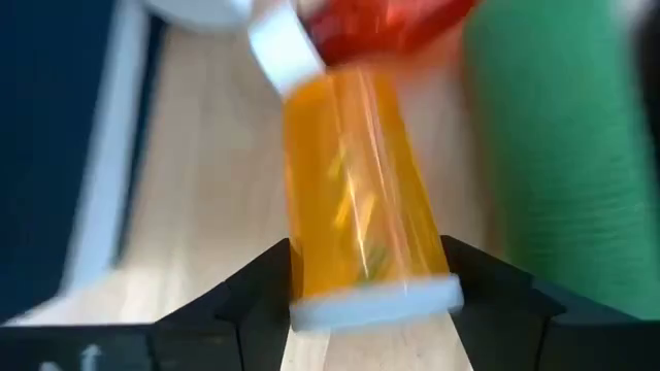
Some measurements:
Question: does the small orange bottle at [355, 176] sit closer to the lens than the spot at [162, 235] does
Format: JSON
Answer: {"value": true}

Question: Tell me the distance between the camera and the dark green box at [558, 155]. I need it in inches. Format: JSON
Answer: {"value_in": 3.2}

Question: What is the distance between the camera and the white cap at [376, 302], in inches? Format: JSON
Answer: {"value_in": 2.8}

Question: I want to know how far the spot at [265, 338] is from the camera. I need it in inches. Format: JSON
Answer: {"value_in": 2.9}

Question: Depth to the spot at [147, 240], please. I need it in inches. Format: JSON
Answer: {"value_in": 5.5}

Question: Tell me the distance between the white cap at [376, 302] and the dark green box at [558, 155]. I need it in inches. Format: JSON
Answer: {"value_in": 2.3}

